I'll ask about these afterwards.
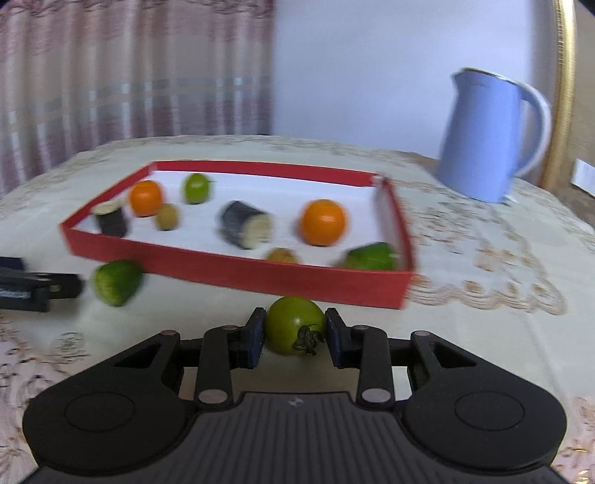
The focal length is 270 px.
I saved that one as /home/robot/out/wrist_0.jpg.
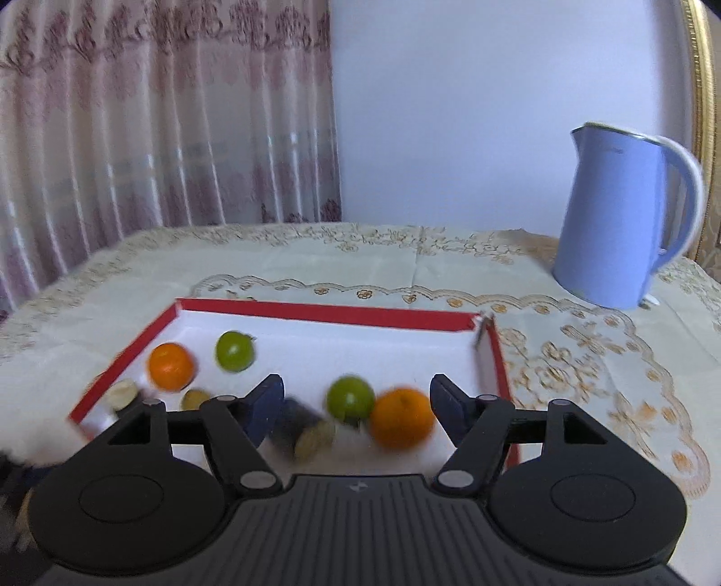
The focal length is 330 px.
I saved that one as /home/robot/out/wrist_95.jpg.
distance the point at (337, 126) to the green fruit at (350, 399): 119 cm
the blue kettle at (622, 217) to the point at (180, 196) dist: 105 cm
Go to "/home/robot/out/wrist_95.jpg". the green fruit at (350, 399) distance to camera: 22 cm
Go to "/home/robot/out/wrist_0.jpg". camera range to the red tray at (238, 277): 18 cm
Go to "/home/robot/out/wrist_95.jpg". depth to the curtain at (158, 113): 70 cm
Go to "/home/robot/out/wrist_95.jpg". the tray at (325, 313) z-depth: 30 cm
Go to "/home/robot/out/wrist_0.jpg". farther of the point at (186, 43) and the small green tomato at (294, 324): the point at (186, 43)
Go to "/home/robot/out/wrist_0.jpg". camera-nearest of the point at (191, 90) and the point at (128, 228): the point at (128, 228)
